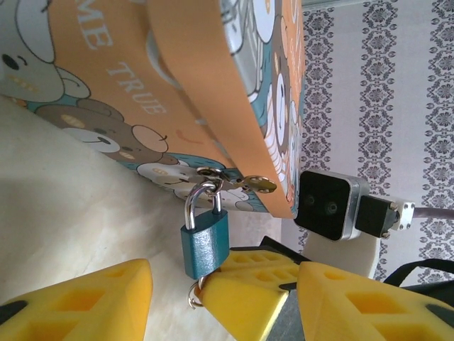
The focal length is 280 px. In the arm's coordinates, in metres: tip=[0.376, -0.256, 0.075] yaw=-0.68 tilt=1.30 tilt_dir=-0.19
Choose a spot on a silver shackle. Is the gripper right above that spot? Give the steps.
Silver shackle: pixel (207, 186)
Going straight down, the gripper lands at: (86, 258)
Offset right in the picture ≈ 0.024 m
Offset up in the picture ≈ 0.029 m
Picture right, in the arm's axes = (cos(yaw), sin(yaw)) = (cos(-0.68), sin(-0.68)) = (0.778, -0.629)
Picture up, in the arm's axes = (-sin(yaw), cos(yaw)) = (0.629, 0.778)
Move = offset right * picture right + offset up * picture up = 0.024 * (0.778, -0.629) + 0.029 * (0.629, 0.778) = (0.037, 0.007) m
Goal = tip + move = (0.376, -0.256) + (0.037, 0.007) = (0.413, -0.249) m
Distance to move = sqrt(0.037^2 + 0.007^2) = 0.038 m
Lined up (within 0.02 m)? 0.038 >= 0.02, so no
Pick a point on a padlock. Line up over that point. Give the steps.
Padlock: pixel (203, 231)
Going straight down, the gripper lands at: (86, 258)
Offset right in the picture ≈ 0.022 m
Offset up in the picture ≈ 0.010 m
Picture right, in the arm's axes = (cos(yaw), sin(yaw)) = (cos(-0.68), sin(-0.68)) = (0.778, -0.629)
Picture up, in the arm's axes = (-sin(yaw), cos(yaw)) = (0.629, 0.778)
Move = offset right * picture right + offset up * picture up = 0.022 * (0.778, -0.629) + 0.010 * (0.629, 0.778) = (0.023, -0.006) m
Goal = tip + move = (0.376, -0.256) + (0.023, -0.006) = (0.399, -0.262) m
Distance to move = sqrt(0.023^2 + (-0.006)^2) = 0.024 m
Lined up to begin with (within 0.02 m)? 0.024 >= 0.02, so no
